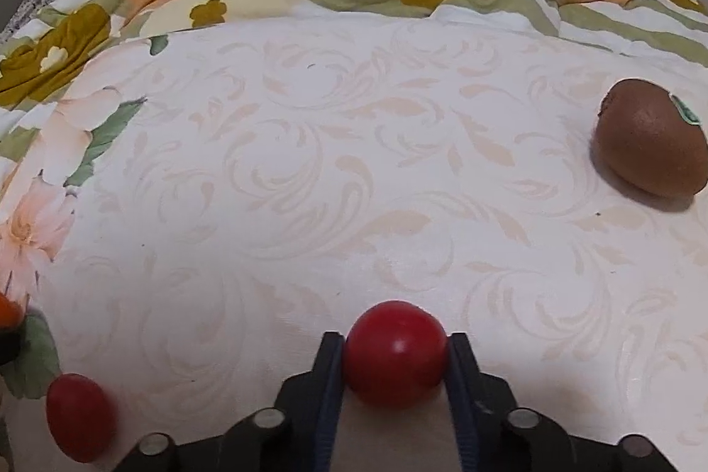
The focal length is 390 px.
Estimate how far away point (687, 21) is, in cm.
53.3
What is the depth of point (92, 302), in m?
0.135
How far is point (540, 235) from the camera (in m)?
0.144
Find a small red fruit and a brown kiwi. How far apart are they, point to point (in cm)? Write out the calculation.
Small red fruit: pixel (396, 345), depth ≈ 10.4 cm
Brown kiwi: pixel (647, 135), depth ≈ 12.7 cm
Offset in the image plane ≈ 12.6 cm
Depth offset = 12.7 - 10.4 = 2.3 cm
Straight-line distance = sqrt(offset in the image plane^2 + depth offset^2) = sqrt(12.6^2 + 2.3^2) = 12.8 cm
